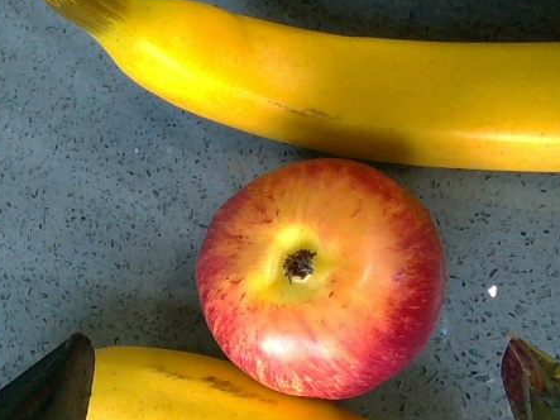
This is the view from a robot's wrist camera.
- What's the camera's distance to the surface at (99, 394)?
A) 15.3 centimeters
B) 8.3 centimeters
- A) 15.3 centimeters
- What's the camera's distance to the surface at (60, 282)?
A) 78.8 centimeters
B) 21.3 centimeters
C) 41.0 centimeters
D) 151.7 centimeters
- B) 21.3 centimeters
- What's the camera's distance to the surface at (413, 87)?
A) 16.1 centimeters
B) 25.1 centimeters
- A) 16.1 centimeters
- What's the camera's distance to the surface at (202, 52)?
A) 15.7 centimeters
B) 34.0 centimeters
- A) 15.7 centimeters
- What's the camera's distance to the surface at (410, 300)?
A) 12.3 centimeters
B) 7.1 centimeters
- A) 12.3 centimeters
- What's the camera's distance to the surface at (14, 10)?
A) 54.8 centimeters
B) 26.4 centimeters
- B) 26.4 centimeters
